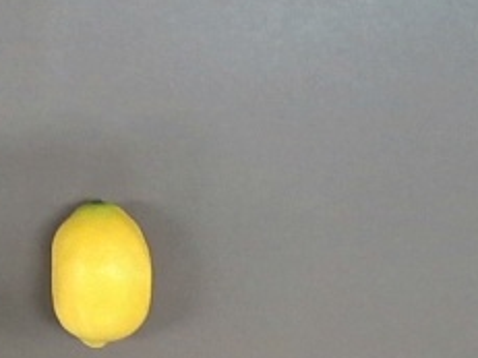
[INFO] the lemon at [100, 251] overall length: 8.8 cm
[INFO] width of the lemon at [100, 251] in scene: 5.8 cm
